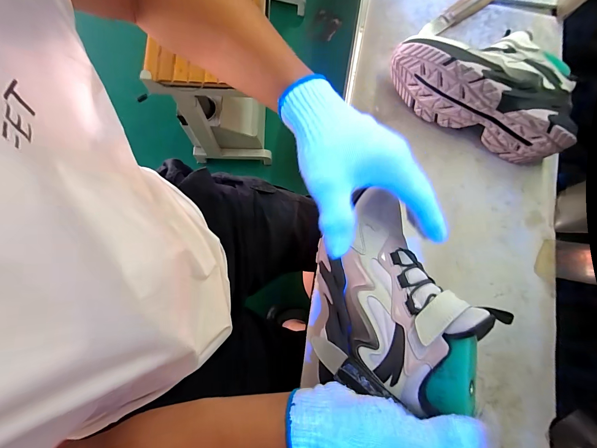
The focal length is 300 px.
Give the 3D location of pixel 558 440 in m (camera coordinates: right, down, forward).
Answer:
(0.297, 0.248, 0.341)

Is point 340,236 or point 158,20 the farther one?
point 158,20

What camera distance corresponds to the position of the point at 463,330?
245 mm

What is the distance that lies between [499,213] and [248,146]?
88.3cm

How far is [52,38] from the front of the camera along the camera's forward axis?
233 millimetres

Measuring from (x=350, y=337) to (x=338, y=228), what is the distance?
0.112 meters

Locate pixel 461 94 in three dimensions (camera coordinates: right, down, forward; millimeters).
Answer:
(194, -155, 356)

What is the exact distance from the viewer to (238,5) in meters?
0.276

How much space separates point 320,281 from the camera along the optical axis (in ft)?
1.042

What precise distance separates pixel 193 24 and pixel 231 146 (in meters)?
0.847

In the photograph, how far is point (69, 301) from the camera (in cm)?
19.4

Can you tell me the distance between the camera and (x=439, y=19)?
446 mm

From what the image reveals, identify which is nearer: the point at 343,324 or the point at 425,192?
the point at 425,192

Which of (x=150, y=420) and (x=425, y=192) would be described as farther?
(x=150, y=420)

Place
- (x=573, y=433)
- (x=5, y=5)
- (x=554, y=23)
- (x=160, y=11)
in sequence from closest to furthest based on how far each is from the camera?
(x=5, y=5), (x=160, y=11), (x=573, y=433), (x=554, y=23)

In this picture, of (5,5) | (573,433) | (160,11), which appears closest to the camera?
(5,5)

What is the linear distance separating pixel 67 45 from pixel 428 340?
389 mm

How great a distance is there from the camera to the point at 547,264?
15.12 inches

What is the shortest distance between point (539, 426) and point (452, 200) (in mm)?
281

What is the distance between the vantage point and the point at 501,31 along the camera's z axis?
45.7cm

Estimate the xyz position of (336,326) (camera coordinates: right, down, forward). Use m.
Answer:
(0.038, 0.104, 0.302)

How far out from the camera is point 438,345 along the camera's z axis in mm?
253

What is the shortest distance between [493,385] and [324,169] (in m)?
0.333
